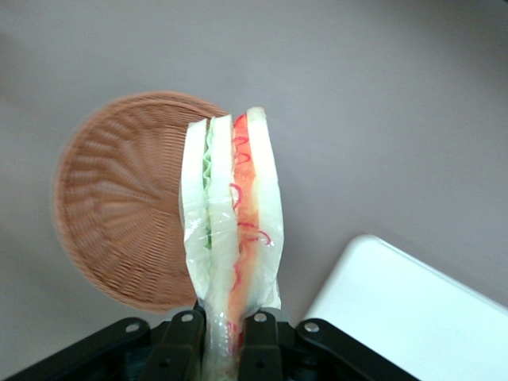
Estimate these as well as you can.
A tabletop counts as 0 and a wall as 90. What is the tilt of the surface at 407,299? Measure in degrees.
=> Roughly 0°
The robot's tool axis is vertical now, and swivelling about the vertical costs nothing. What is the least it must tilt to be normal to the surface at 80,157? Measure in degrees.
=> Roughly 56°
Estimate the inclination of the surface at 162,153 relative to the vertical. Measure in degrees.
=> Roughly 86°
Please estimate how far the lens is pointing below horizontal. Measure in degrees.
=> Roughly 84°
